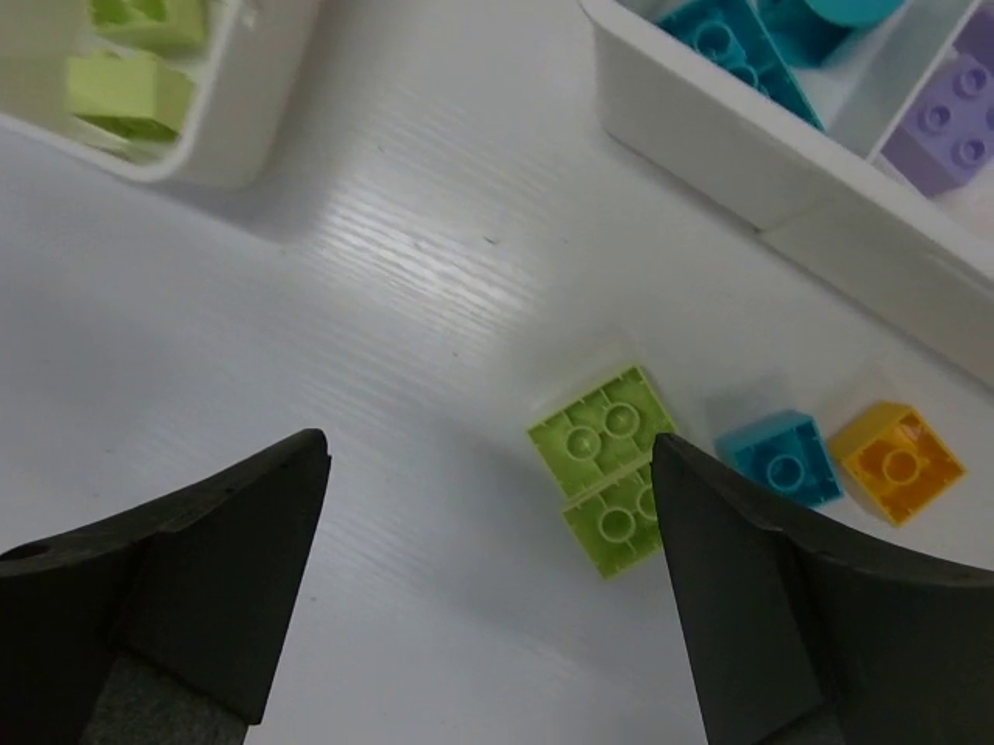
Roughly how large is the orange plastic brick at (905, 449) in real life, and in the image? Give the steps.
Real size ≈ 3.1 cm
Edge pixels: (861, 486), (931, 428)
Size in pixels = √((931 - 861)² + (486 - 428)²) = 91 px
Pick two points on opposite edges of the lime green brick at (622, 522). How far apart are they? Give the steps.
Real size ≈ 3.0 cm
Edge pixels: (604, 486), (642, 559)
Size in pixels = √((642 - 604)² + (559 - 486)²) = 82 px
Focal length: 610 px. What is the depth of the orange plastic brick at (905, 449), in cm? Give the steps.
Distance = focal length × real size / size in pixels = 610 × 3.1 / 91 = 20.8 cm
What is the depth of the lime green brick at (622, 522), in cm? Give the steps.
Distance = focal length × real size / size in pixels = 610 × 3.0 / 82 = 22.3 cm
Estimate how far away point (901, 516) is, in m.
0.21
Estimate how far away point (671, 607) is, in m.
0.24
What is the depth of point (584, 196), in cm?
23.2
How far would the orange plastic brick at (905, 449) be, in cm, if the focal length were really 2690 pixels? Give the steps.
Distance = focal length × real size / size in pixels = 2690 × 3.1 / 91 = 91.6 cm
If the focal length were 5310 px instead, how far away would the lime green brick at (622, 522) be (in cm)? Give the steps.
Distance = focal length × real size / size in pixels = 5310 × 3.0 / 82 = 194.3 cm
